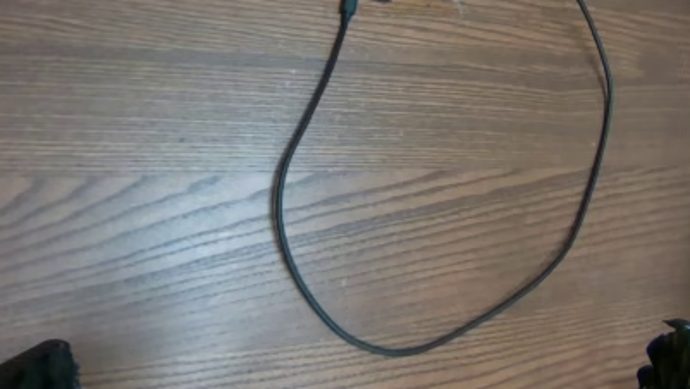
the point at [105, 86] depth from viewpoint: 0.374 metres
the point at [57, 14] depth estimate: 0.372 metres
the point at [434, 217] depth: 0.440 metres
spatial distance the point at [492, 4] to the point at [57, 14]: 0.356 metres
the point at [36, 119] camera range: 0.357 metres
